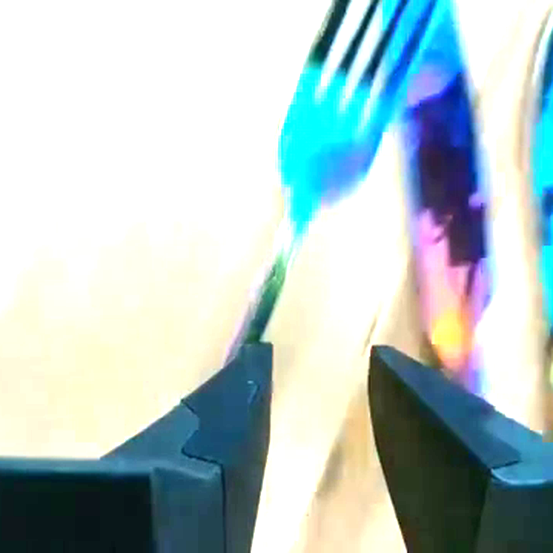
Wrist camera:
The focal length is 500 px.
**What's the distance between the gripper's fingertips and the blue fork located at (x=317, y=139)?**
5.3 cm

